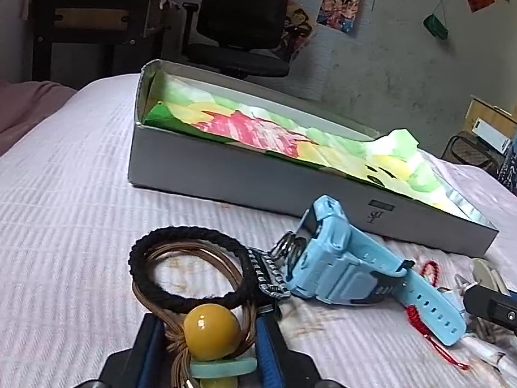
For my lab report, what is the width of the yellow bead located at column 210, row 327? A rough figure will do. Approximately 16 mm.
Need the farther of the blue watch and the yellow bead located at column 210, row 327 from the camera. Farther: the blue watch
